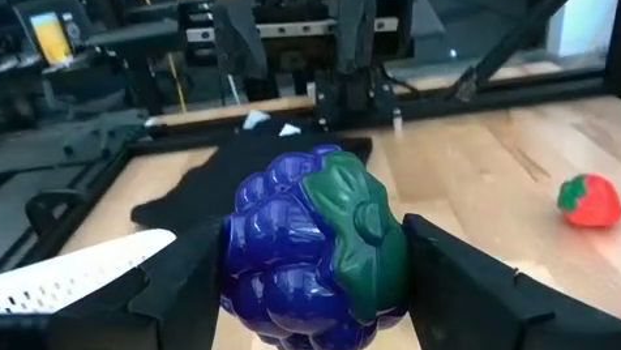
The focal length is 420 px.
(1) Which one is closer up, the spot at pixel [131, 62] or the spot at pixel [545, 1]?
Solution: The spot at pixel [545, 1].
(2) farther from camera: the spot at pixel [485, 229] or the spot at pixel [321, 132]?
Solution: The spot at pixel [321, 132].
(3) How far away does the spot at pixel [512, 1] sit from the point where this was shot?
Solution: 344.5 cm.
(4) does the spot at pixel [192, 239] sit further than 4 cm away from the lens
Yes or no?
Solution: Yes.
